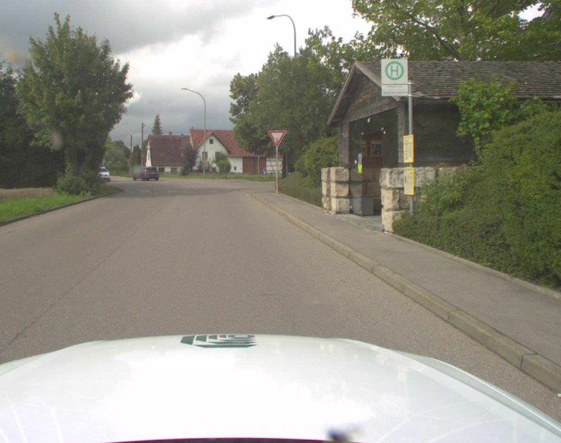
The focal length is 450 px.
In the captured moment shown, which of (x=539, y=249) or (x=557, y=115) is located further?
(x=539, y=249)

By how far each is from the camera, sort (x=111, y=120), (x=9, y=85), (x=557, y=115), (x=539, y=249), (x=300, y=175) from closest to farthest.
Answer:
1. (x=557, y=115)
2. (x=539, y=249)
3. (x=300, y=175)
4. (x=111, y=120)
5. (x=9, y=85)

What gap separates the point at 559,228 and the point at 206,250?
5.28 meters

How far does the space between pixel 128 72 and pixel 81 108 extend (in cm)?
453

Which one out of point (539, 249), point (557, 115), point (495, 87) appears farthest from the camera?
point (495, 87)

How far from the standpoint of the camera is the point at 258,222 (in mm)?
12262

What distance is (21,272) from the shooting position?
6.46 meters

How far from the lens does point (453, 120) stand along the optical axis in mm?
9382

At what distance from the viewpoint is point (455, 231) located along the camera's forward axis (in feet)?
22.6

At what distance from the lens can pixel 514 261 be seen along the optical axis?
574 cm

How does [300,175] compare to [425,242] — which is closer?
[425,242]

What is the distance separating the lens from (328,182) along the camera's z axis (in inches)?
535

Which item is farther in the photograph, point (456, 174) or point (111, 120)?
point (111, 120)

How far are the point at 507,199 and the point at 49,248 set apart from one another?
24.7 ft

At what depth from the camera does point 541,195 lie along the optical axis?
4.98 metres

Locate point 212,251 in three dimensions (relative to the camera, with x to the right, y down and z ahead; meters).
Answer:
(-1.26, 0.52, 8.20)

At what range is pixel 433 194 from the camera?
7624 mm

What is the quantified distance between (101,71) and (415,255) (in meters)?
21.2

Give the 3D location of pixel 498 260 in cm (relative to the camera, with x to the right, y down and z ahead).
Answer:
(252, 42, 597)

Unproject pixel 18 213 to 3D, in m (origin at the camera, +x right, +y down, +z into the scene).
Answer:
(-8.31, -0.18, 13.34)

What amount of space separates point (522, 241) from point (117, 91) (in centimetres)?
2313

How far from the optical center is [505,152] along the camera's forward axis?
5402 millimetres

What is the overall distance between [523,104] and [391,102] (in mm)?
2361
